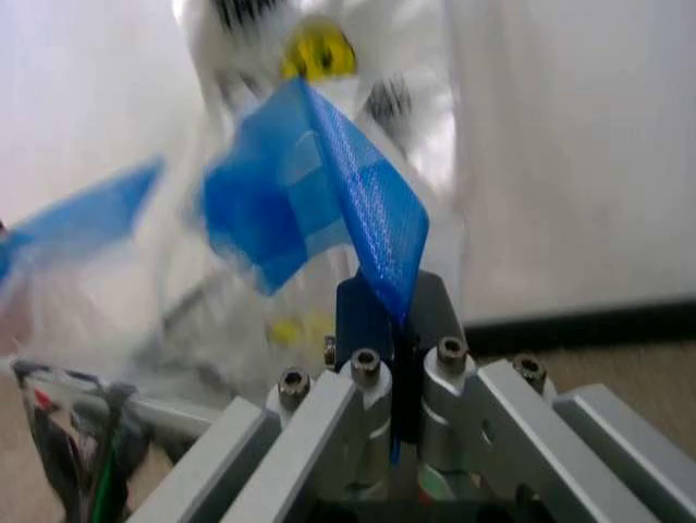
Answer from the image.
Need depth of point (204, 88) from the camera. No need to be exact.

0.43 m

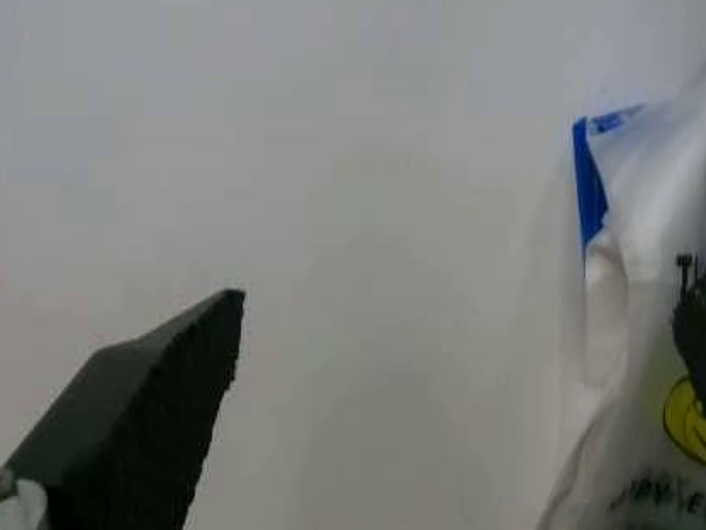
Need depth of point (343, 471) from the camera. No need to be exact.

0.44 m

